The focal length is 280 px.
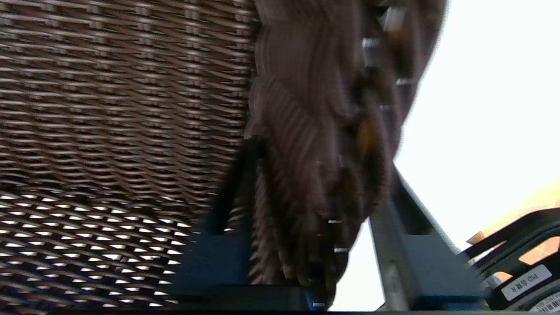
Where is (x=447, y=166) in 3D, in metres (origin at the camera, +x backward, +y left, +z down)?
(-0.204, -0.121, 0.005)

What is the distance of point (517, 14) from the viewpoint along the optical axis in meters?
0.156

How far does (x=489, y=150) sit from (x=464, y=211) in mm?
54

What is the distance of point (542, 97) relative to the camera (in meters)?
0.177

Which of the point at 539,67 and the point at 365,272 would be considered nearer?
the point at 539,67

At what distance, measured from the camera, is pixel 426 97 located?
0.178 m

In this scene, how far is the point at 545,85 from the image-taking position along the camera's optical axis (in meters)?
0.174

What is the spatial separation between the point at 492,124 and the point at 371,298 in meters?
0.185

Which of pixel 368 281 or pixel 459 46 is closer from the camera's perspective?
pixel 459 46

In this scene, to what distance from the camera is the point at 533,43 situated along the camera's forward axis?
0.533 feet

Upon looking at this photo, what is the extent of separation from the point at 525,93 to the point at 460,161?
56mm

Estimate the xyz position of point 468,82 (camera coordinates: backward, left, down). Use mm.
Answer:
(-174, -117, -48)

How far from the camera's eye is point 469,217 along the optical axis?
8.80 inches

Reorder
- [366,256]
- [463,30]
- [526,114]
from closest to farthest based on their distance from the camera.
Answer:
[463,30]
[526,114]
[366,256]

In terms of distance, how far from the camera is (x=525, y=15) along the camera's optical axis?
6.12 inches

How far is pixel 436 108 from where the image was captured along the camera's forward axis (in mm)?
182

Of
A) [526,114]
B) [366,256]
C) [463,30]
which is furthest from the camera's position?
[366,256]

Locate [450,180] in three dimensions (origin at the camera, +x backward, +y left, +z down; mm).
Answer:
(-209, -127, 15)

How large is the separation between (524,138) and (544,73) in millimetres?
44

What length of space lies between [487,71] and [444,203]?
10.0cm

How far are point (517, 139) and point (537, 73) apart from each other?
0.044m

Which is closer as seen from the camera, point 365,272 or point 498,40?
point 498,40

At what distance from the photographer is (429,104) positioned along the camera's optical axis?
0.181 m
